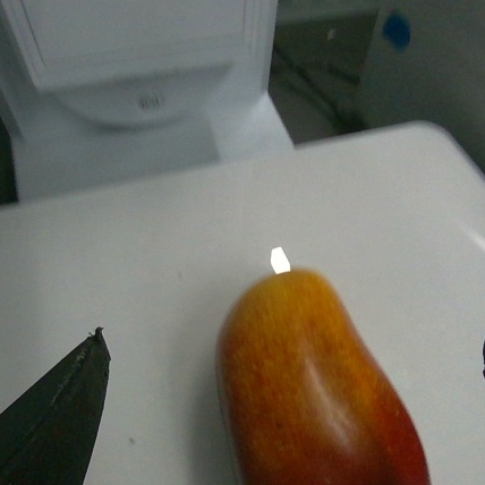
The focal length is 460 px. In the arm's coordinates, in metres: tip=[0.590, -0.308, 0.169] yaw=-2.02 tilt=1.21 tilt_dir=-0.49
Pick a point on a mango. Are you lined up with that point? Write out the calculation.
Mango: pixel (322, 413)
Going straight down, the gripper lands at: (273, 421)
Offset right in the picture ≈ 0.015 m
Offset up in the picture ≈ 0.002 m
Picture right, in the arm's axes = (cos(yaw), sin(yaw)) = (cos(-2.02), sin(-2.02)) = (-0.434, -0.901)
Picture up, in the arm's axes = (-sin(yaw), cos(yaw)) = (0.901, -0.434)
Move = offset right × picture right + offset up × picture up = 0.015 × (-0.434, -0.901) + 0.002 × (0.901, -0.434) = (-0.005, -0.014) m
Target = tip + move = (0.590, -0.308) + (-0.005, -0.014) = (0.585, -0.322) m
Distance to move = √((-0.005)² + (-0.014)²) = 0.015 m
Lined up (within 0.02 m)? 0.015 < 0.02, so yes
